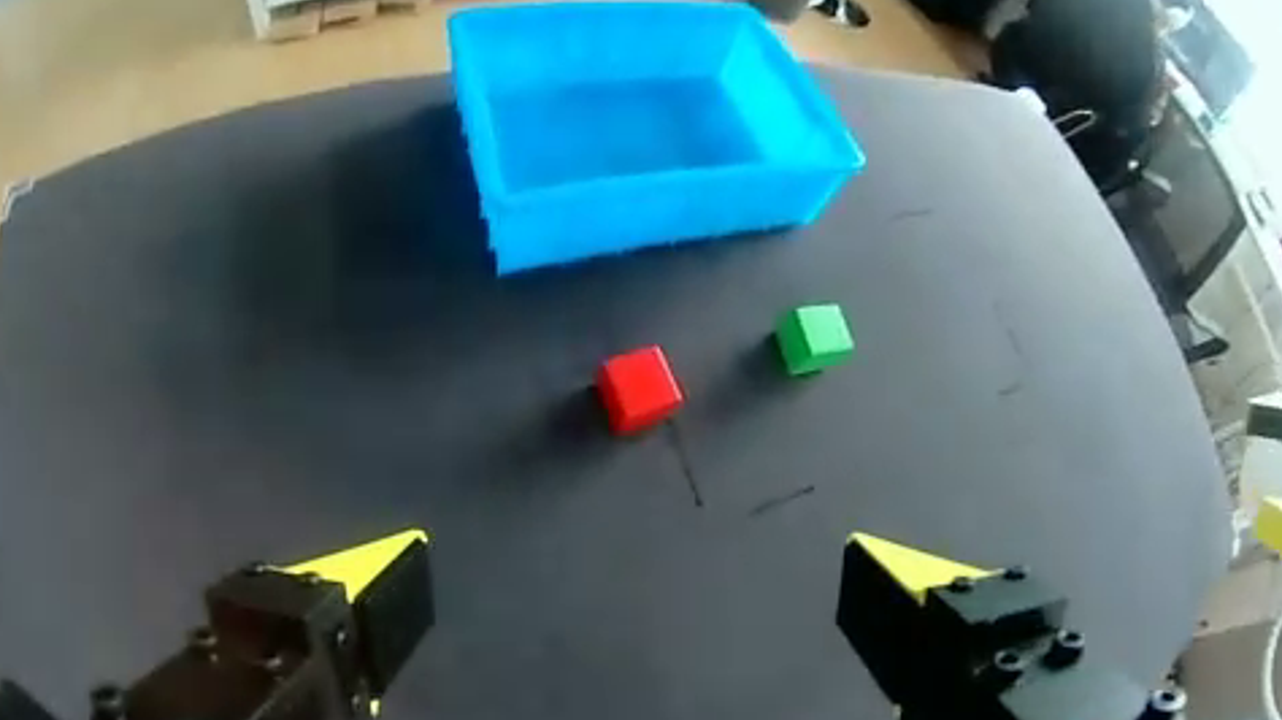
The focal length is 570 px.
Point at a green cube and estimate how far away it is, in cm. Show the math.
Pixel: (815, 336)
Opposite edges: (779, 348), (849, 325)
Apparent size = √((849 - 779)² + (348 - 325)²) = 74 px
True size ≈ 4.3 cm
Depth = focal length · true size / apparent size = 570 · 4.3 / 74 = 33.1 cm
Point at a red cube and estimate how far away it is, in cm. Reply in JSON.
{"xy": [636, 388], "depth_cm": 26.5}
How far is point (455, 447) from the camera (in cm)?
26.1
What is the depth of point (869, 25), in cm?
194.2
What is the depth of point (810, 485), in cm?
29.2
